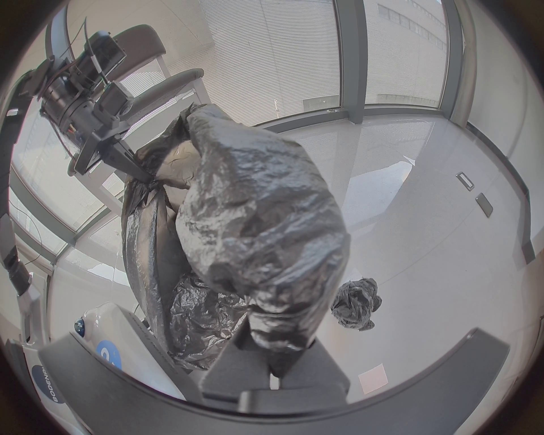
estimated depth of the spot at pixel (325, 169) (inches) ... 23
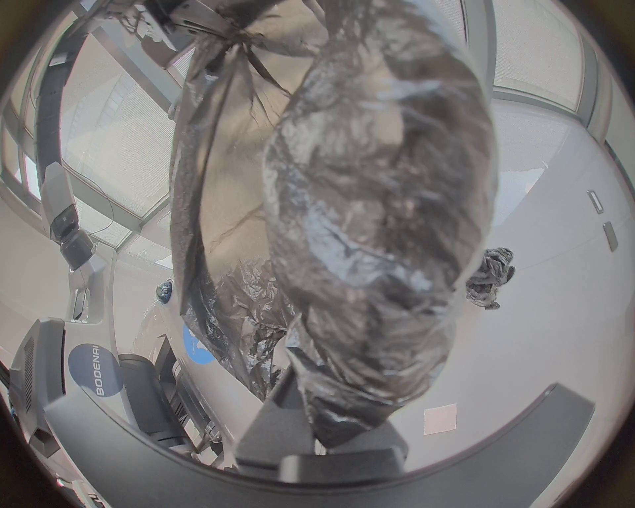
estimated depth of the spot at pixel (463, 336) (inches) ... 11
